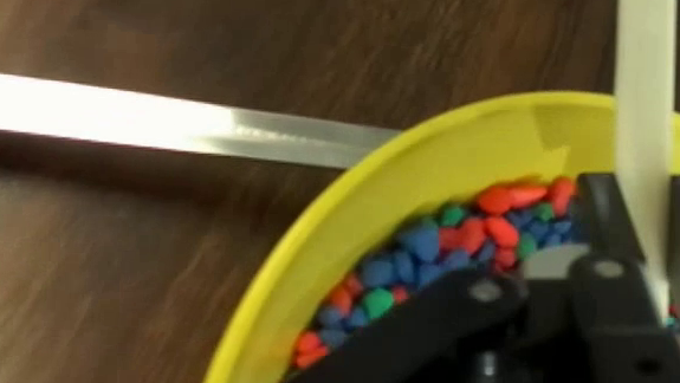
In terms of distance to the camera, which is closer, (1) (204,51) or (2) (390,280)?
(2) (390,280)

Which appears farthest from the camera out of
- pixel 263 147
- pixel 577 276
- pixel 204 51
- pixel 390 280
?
pixel 204 51

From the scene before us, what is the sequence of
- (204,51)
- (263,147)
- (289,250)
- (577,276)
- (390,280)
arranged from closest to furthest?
(577,276) < (289,250) < (390,280) < (263,147) < (204,51)

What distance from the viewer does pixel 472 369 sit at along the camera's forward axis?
0.12 m

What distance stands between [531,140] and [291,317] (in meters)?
0.06

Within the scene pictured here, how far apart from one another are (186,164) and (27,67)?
0.04 metres

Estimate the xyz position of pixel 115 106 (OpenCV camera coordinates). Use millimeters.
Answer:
(-47, -18, 194)

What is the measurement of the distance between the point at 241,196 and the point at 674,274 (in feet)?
0.34

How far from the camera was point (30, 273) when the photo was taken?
194 millimetres

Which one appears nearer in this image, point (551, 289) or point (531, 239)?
point (551, 289)

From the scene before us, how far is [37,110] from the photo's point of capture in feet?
0.62

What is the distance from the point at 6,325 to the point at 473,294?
11.0 centimetres

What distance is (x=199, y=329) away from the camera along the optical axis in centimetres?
20.0

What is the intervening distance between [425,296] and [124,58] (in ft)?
0.41

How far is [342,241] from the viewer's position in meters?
0.16

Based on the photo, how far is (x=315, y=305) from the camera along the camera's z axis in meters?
0.17

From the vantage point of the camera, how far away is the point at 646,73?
0.16 meters

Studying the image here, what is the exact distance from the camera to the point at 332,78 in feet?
0.78

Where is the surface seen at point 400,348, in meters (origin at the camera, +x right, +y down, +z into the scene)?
(0.008, 0.019, 0.109)

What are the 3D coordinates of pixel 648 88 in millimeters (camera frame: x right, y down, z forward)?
(59, -20, 158)

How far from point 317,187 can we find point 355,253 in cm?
5.7

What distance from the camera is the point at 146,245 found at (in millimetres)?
203
